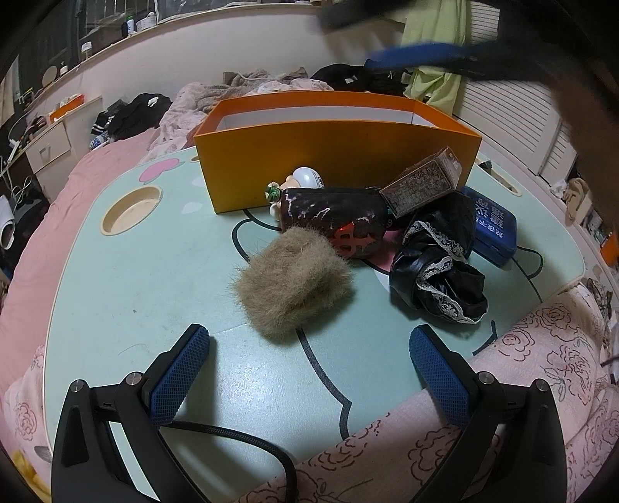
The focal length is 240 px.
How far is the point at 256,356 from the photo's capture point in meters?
0.110

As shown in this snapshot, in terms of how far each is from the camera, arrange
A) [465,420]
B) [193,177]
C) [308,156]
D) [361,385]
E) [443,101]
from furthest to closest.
[443,101] > [193,177] > [308,156] > [361,385] > [465,420]

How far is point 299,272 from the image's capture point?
0.107 m

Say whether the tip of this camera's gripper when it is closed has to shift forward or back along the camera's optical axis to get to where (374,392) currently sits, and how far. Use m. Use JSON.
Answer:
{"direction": "back", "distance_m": 0.034}

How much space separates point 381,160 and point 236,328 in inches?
6.26

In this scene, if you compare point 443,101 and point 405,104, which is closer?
point 405,104

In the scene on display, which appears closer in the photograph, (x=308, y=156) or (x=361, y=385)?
(x=361, y=385)

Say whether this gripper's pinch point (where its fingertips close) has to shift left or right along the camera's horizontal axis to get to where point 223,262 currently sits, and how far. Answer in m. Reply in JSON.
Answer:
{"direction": "left", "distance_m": 0.055}

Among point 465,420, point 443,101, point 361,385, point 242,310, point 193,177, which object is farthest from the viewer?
point 443,101

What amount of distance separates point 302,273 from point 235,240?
80mm

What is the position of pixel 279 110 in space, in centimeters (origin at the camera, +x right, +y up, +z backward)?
(-3.2, 17.3, -23.7)

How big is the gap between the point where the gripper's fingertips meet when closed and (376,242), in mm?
62

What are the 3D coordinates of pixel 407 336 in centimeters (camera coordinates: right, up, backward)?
(5.4, -4.1, -11.5)

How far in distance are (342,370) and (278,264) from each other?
0.198 ft

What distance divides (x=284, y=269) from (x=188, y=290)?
0.071 m

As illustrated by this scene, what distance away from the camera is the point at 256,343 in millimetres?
115

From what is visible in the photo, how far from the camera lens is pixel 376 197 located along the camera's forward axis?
0.462ft

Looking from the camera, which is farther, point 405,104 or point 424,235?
point 405,104

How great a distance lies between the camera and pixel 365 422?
3.40 inches

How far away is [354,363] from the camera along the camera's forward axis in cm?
10.7

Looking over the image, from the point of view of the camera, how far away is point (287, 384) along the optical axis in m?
0.101

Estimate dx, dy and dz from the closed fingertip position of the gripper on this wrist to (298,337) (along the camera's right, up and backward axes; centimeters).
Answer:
(-0.4, -0.5, 1.3)

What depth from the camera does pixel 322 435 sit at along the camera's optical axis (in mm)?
84

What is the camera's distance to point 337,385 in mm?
100

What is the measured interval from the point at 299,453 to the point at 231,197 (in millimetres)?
175

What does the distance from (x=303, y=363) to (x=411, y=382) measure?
0.180 feet

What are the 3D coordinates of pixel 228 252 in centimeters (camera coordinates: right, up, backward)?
(-5.4, 0.5, -15.8)
